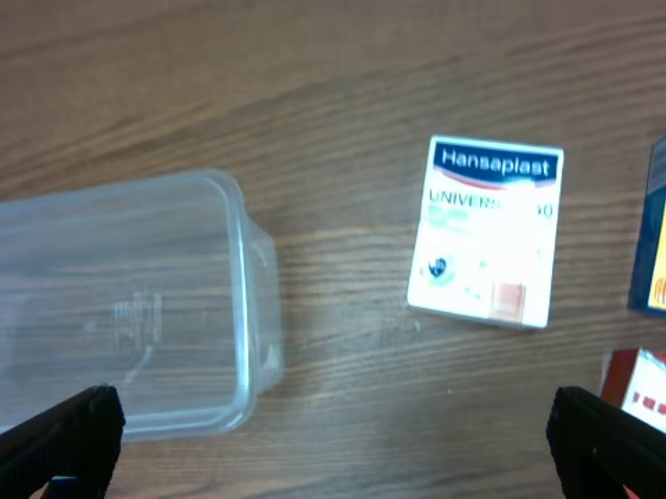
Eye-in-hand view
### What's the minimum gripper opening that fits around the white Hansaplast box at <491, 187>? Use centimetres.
7.8 centimetres

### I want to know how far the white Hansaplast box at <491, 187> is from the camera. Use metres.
0.273 metres

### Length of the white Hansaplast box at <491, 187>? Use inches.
4.3 inches

